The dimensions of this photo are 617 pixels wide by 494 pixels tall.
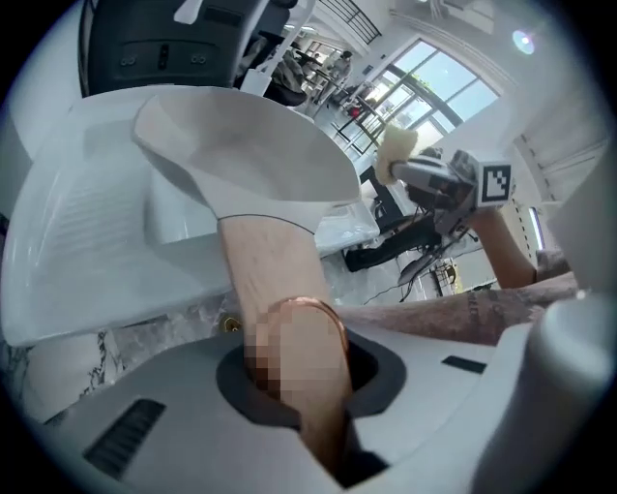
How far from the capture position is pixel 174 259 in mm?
124

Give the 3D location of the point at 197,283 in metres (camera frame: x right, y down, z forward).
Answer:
(-0.111, 0.037, 0.124)

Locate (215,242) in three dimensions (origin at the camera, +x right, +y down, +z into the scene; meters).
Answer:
(-0.113, -0.005, 0.159)

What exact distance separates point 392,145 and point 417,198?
0.331ft

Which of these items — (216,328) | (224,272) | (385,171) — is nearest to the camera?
(224,272)

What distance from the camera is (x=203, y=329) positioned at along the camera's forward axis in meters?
0.637

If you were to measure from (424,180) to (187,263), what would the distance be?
1.045 feet

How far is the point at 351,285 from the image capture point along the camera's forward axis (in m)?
1.411

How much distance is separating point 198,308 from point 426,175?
1027 millimetres

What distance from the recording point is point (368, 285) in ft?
5.161

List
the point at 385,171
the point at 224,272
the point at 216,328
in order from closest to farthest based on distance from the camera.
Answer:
the point at 224,272 → the point at 385,171 → the point at 216,328

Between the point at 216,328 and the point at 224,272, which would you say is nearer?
the point at 224,272

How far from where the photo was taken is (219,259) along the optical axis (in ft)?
0.493

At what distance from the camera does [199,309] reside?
0.667 meters

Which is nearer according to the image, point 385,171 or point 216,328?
point 385,171

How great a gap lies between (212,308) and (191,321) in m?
0.135

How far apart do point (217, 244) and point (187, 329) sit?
82.2cm

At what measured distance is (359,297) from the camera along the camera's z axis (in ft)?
4.635

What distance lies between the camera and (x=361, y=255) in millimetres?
1375

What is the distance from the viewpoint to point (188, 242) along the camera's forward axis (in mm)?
142

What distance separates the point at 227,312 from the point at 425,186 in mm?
981

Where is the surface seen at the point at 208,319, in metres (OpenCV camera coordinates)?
(-0.558, 0.404, 0.674)
